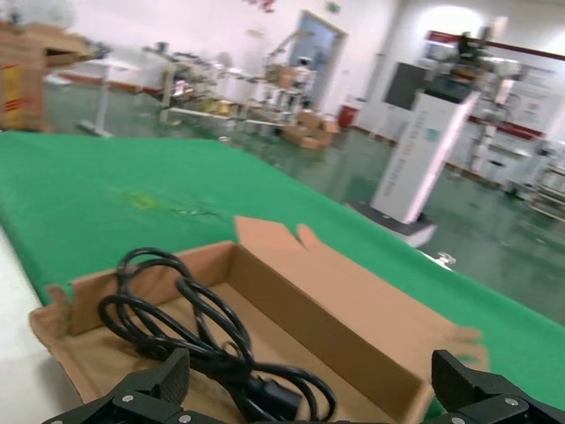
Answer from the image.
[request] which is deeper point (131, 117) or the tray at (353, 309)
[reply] point (131, 117)
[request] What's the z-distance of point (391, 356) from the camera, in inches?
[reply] That's 12in.
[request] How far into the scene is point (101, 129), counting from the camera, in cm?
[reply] I'd estimate 309cm.
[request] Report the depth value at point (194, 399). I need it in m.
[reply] 0.26m.
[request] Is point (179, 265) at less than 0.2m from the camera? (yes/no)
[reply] No.
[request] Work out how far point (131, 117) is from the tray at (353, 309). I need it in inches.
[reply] Close to 160in.
